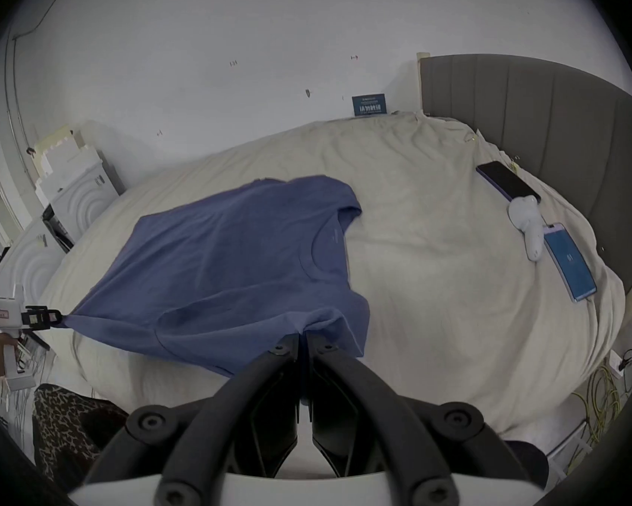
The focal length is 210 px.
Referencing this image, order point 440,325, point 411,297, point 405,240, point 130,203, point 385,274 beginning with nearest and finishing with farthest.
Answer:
1. point 440,325
2. point 411,297
3. point 385,274
4. point 405,240
5. point 130,203

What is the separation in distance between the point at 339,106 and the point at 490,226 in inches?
39.43

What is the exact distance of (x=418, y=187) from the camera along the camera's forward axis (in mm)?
371

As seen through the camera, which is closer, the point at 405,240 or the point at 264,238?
the point at 405,240

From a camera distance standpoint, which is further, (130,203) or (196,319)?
(130,203)

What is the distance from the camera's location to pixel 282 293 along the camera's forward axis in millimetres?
266

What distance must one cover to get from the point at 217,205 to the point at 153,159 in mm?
1234

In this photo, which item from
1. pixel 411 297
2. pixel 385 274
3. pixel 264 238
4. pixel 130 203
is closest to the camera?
pixel 411 297

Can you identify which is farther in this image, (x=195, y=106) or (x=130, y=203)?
(x=195, y=106)

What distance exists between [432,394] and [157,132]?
1.67 metres

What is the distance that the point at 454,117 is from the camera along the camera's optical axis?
0.56 meters

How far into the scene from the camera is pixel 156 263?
361mm

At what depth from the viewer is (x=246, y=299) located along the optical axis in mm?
267

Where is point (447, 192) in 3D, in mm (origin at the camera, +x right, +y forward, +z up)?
(251, 344, 111)

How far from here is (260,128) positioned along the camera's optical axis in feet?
3.37

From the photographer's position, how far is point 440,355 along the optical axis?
0.606 ft

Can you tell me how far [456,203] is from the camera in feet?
1.05

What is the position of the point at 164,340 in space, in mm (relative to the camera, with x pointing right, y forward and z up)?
(-202, 222, -121)

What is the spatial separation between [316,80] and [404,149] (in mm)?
726

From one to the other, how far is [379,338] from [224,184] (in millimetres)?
587

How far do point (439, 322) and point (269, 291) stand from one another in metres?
0.21

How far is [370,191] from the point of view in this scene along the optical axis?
396 mm

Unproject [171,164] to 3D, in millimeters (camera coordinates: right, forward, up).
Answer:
(-980, 1136, 599)
